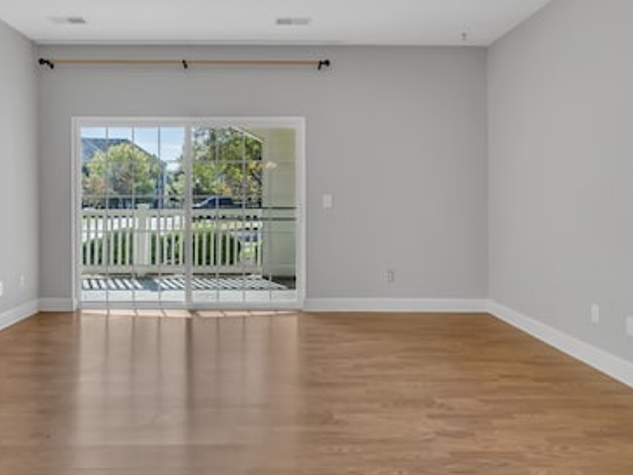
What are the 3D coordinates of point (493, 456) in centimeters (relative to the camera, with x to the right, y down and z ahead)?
(77, 97, 262)

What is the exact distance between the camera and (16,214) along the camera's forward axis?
5.06m

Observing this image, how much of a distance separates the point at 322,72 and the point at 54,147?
9.53ft

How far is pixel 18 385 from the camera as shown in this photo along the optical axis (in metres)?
3.37

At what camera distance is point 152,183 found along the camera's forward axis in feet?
19.0

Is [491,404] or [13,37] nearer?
[491,404]

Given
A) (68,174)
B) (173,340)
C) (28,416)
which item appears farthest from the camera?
(68,174)

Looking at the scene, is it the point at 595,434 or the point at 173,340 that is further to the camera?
the point at 173,340

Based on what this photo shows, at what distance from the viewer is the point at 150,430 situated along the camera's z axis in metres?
2.75

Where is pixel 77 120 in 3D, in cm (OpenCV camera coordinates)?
(-251, -122, 557)

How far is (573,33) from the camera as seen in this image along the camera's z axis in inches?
171

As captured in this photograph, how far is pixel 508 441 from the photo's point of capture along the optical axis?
9.17 ft

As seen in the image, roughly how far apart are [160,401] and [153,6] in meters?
3.13

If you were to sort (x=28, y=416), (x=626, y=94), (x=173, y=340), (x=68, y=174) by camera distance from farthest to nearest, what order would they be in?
1. (x=68, y=174)
2. (x=173, y=340)
3. (x=626, y=94)
4. (x=28, y=416)

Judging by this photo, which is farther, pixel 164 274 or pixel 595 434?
pixel 164 274

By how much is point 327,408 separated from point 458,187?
3.50m

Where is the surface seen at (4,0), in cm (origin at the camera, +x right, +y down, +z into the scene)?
(-254, -192, 423)

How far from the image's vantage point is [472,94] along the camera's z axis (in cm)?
595

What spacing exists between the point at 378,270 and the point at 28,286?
357 cm

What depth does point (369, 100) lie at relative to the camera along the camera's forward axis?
19.2 feet

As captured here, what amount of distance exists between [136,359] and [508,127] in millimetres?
3999

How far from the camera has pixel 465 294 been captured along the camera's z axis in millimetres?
6052

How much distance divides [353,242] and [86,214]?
2852 millimetres
